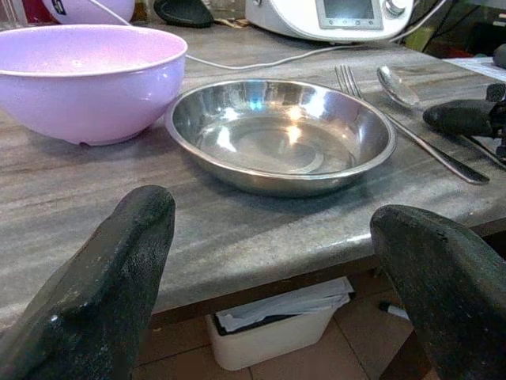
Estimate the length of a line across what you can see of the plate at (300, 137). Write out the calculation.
Physical size ~ 14.5 cm
Opposite edges: (170, 134), (395, 140)
Size in the image = sqrt((395 - 170)**2 + (140 - 134)**2) = 225 px
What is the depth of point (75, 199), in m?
0.184
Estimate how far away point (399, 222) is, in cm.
9.0
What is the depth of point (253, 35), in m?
0.590
